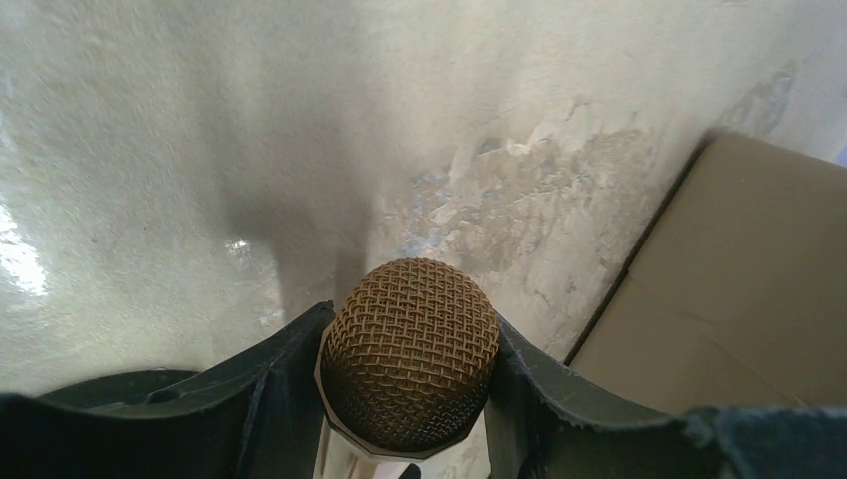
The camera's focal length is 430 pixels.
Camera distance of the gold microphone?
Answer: 10.9cm
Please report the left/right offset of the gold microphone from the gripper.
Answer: right: 0.3cm
